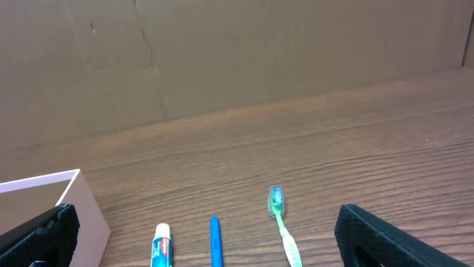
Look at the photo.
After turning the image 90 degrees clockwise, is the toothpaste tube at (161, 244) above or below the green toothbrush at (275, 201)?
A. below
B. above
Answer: B. above
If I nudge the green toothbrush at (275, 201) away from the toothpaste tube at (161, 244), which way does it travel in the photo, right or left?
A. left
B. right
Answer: B. right
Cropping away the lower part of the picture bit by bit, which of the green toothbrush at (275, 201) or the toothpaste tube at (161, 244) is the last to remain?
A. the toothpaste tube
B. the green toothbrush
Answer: B. the green toothbrush
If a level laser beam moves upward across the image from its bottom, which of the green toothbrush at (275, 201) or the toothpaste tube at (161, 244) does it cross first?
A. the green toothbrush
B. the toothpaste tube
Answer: B. the toothpaste tube
